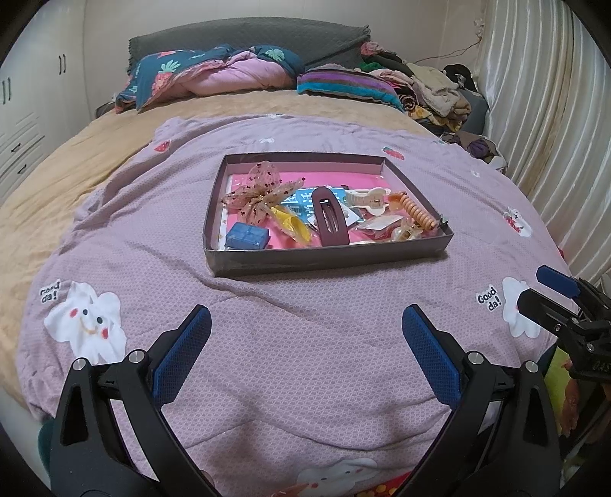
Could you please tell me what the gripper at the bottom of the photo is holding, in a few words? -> Nothing, it's empty.
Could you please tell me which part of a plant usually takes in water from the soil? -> The roots usually take in water from the soil.
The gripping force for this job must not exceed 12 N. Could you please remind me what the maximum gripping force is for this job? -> The maximum gripping force is 12 N.
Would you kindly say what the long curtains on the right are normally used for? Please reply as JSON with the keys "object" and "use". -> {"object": "curtains", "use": "covering a window to block light and give privacy"}
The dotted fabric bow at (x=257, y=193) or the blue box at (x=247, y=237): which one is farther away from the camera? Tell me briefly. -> That's the dotted fabric bow.
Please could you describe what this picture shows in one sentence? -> A gripper with blue-padded fingers reaches over a bed with a lilac cloud-patterned cover, where a shallow box of small accessories sits in front of pillows and a pile of clothes.
